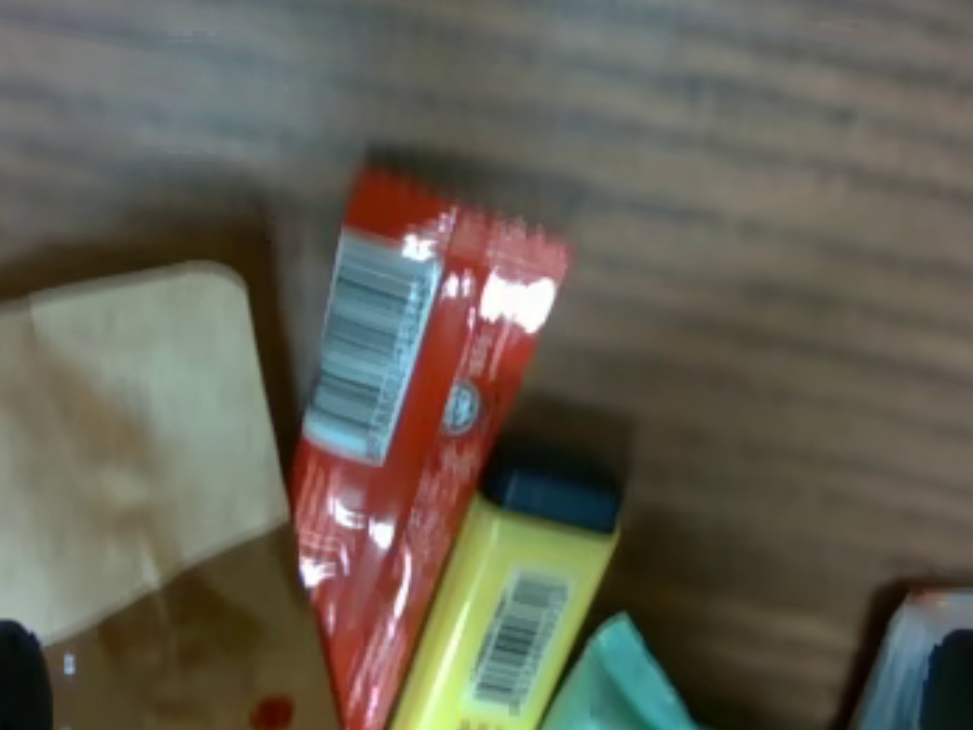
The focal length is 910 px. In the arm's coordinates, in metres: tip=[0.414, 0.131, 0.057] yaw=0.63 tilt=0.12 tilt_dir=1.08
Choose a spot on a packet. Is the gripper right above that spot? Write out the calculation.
Packet: at (448, 275)
Spot straight below the gripper: (459, 448)
Gap right in the picture ≈ -0.001 m
Gap up in the picture ≈ 0.027 m
Picture right, in the arm's axes = (cos(yaw), sin(yaw)) = (cos(0.63), sin(0.63)) = (0.808, 0.589)
Picture up, in the arm's axes = (-sin(yaw), cos(yaw)) = (-0.589, 0.808)
Move = gap right × picture right + gap up × picture up = -0.001 × (0.808, 0.589) + 0.027 × (-0.589, 0.808) = (-0.017, 0.021) m
Target = tip + move = (0.414, 0.131) + (-0.017, 0.021) = (0.397, 0.152) m
Distance to move = √((-0.017)² + 0.021²) = 0.027 m
Lined up (within 0.02 m)? 0.027 ≥ 0.02, so no
